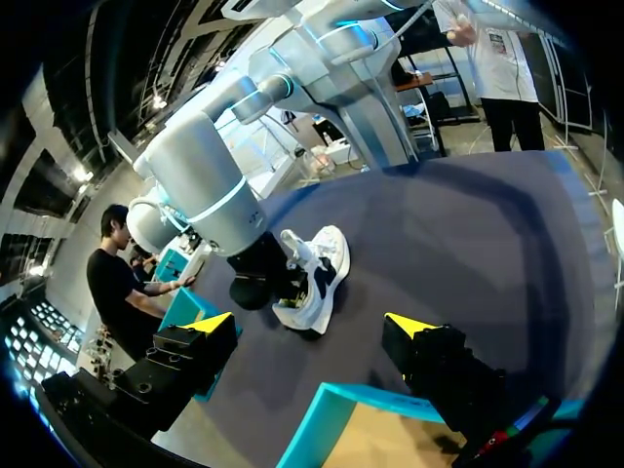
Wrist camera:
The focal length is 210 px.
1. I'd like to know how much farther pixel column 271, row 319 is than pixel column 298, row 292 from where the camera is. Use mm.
about 137 mm
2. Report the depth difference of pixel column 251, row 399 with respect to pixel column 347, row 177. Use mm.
about -376 mm
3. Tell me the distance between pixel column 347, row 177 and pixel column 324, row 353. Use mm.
about 619 mm
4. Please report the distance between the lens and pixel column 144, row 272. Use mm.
about 3765 mm
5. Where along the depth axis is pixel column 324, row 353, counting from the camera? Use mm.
about 387 mm
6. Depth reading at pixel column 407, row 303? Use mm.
about 354 mm
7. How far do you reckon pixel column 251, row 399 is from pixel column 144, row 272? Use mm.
about 5142 mm
